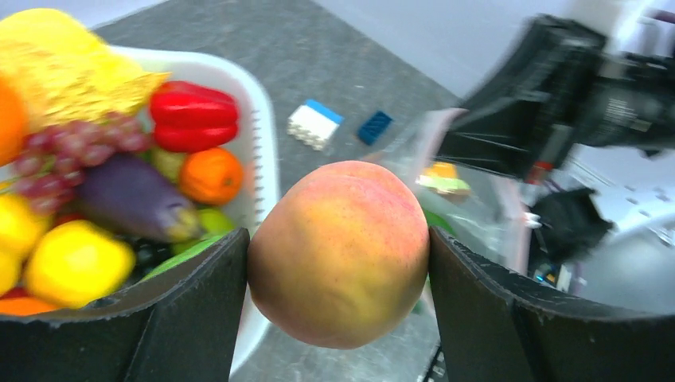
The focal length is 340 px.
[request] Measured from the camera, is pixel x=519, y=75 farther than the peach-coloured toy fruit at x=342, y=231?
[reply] yes
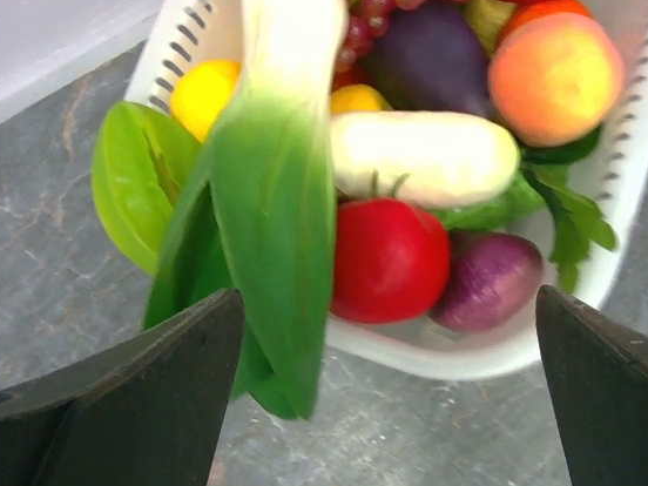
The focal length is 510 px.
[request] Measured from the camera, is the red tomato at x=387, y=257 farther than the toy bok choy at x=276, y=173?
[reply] yes
